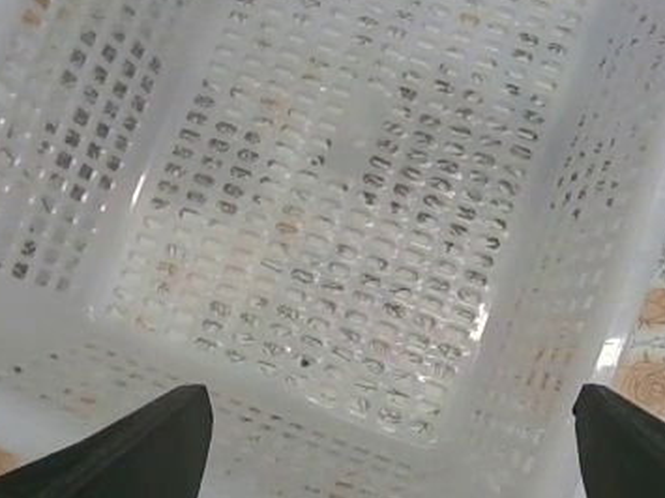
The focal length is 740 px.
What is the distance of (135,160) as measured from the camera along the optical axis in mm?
380

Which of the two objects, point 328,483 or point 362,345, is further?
point 362,345

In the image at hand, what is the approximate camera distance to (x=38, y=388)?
0.286 metres

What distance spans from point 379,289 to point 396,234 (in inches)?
1.10

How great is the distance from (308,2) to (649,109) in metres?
0.192

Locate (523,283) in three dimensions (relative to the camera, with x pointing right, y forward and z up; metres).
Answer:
(0.088, 0.333, -0.016)

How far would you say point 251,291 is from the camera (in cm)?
36.5

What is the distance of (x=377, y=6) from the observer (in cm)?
38.7

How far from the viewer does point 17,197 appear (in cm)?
32.1

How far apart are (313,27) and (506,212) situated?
0.137 metres

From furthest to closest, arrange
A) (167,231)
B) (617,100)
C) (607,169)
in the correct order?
(167,231) → (617,100) → (607,169)

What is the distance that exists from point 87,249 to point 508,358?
0.685 ft

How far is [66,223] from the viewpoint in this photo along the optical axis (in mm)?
353

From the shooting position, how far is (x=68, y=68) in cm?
32.9

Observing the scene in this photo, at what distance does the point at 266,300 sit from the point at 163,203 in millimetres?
73

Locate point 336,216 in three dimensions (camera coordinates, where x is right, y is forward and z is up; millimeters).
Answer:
(2, 367, 16)

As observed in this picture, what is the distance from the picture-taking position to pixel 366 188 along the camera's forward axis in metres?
0.367

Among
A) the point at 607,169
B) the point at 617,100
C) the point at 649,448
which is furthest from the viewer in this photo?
the point at 617,100

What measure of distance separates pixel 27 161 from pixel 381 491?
20.0 centimetres

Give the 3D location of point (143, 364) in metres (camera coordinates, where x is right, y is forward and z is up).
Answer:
(-0.092, 0.364, -0.057)

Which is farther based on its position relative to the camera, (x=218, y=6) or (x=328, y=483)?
(x=218, y=6)

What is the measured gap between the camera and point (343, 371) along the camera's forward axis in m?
0.351

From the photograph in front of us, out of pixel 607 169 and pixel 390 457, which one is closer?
pixel 607 169
